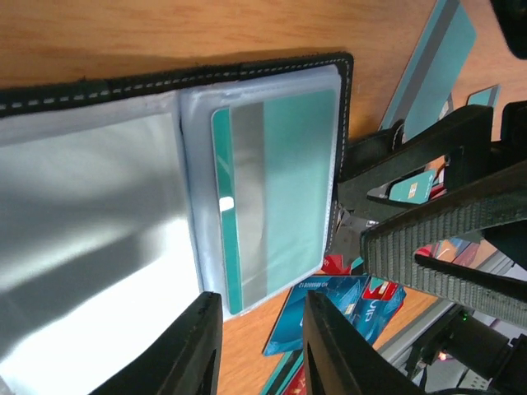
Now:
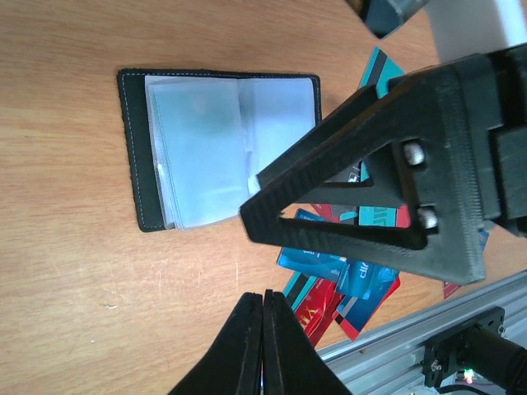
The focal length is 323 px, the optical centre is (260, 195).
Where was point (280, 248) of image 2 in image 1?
[267, 336]
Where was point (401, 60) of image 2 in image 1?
[473, 8]
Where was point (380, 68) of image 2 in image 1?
[443, 27]
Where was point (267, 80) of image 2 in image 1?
[256, 84]
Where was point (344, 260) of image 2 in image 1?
[350, 312]
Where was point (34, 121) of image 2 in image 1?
out of view
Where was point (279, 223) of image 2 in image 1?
moved
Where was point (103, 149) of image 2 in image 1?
out of view
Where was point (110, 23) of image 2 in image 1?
out of view
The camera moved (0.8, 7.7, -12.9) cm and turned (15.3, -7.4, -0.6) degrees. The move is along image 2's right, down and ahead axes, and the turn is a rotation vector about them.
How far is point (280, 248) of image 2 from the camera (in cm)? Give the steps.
Match in image 1: (267, 336)
Lens distortion: small
With the camera's turn undone = (267, 336) rotated by (-15.3, 7.4, 0.6) degrees = (312, 459)
Shift in y = 459 - 248 = 211 px
Pixels from centre = 459 - 195 = 264 px
Depth = (focal length * move down - pixels from centre * move ahead) / shift = (323 * 7.7 - 264 * (-12.9)) / 211 = (2487.1 - (-3405.6)) / 211 = 5892.7 / 211 = 27.9 cm
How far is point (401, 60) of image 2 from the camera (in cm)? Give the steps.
Match in image 1: (473, 8)
Lens distortion: small
With the camera's turn undone = (473, 8) rotated by (-15.3, 7.4, 0.6) degrees = (511, 101)
Shift in x = 511 - 401 = 110 px
Pixels from centre = 511 - 260 = 251 px
Depth = (focal length * move right - pixels from centre * move ahead) / shift = (323 * 0.8 - 251 * (-12.9)) / 110 = (258.4 - (-3237.9)) / 110 = 3496.3 / 110 = 31.8 cm
